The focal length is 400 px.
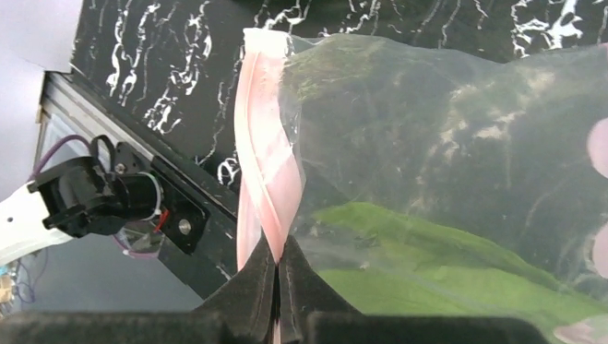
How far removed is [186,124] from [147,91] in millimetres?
90

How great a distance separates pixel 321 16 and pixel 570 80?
0.725 ft

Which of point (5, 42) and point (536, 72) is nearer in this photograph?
point (536, 72)

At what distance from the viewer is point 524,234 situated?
0.304 m

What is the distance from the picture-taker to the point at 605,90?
0.964ft

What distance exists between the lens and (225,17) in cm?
46.3

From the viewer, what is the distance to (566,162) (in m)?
0.301

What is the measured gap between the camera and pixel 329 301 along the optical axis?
85 millimetres

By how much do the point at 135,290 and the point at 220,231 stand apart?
0.692 ft

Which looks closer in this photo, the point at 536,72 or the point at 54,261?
the point at 536,72

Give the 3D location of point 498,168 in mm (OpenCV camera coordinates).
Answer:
(151, -3, 319)

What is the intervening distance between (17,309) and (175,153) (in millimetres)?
600

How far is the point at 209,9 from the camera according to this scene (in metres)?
0.475

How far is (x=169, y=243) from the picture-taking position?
538mm

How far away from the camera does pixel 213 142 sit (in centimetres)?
48.5

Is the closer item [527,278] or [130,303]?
[527,278]

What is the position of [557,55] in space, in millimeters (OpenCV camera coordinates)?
(187, -85, 307)

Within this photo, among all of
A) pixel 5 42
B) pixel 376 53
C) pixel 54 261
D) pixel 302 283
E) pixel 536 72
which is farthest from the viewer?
pixel 54 261

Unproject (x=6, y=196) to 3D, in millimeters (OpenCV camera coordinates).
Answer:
(-553, 46, 707)

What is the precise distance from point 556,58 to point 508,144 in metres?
0.069

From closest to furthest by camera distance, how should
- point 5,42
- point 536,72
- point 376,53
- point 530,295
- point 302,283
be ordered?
point 302,283, point 530,295, point 536,72, point 376,53, point 5,42

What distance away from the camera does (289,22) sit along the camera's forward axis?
0.421 metres

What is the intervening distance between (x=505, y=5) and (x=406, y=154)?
13.5 centimetres
